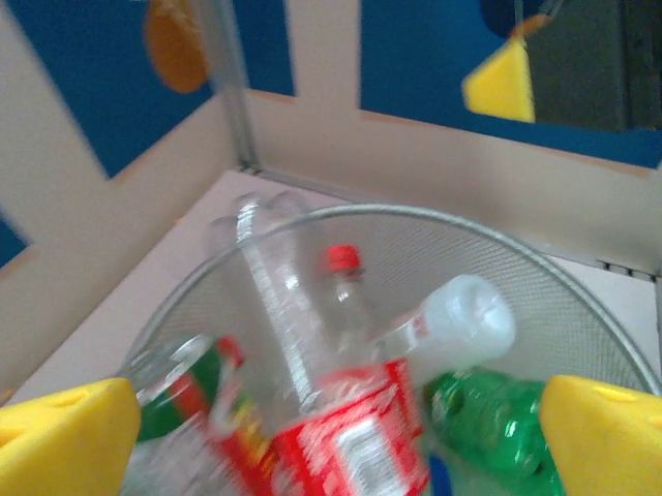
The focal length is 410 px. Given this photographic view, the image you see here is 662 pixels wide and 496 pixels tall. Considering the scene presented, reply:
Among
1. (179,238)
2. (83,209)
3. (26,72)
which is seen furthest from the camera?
(179,238)

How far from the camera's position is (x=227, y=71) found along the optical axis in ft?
2.230

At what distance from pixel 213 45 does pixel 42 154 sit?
317 mm

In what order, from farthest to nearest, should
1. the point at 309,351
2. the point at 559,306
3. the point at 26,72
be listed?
the point at 26,72, the point at 559,306, the point at 309,351

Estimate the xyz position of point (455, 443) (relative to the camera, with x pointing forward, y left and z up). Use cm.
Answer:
(24.5, -7.5, -11.9)

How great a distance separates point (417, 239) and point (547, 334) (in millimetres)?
100

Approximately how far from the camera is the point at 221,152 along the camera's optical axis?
0.760 meters

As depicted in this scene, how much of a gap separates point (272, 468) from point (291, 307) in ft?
0.243

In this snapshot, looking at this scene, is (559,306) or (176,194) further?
(176,194)

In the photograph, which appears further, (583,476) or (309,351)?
(309,351)

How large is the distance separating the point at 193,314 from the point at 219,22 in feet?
1.816

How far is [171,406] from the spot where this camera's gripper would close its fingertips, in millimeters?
93

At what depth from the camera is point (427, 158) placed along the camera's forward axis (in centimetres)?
65.8

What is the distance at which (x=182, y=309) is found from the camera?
234mm

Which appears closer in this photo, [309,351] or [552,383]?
[552,383]

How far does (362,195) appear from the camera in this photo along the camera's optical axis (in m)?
0.752

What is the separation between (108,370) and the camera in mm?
509

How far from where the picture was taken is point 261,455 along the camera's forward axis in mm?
177

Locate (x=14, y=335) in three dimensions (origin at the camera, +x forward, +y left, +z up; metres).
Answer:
(0.492, 0.387, -0.108)

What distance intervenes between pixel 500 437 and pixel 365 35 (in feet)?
1.738

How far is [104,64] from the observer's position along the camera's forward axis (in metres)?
0.503

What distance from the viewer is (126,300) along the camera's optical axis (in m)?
0.579

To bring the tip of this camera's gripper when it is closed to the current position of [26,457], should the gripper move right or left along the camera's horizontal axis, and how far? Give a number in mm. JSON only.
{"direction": "left", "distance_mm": 49}

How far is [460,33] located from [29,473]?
0.582 metres

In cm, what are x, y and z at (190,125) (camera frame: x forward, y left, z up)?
(66.7, 23.2, 20.1)

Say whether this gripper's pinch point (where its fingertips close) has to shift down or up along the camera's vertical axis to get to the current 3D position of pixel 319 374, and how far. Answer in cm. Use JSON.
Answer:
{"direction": "down", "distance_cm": 2.6}

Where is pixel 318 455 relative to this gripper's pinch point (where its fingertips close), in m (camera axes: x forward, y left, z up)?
(0.079, 0.007, -0.054)
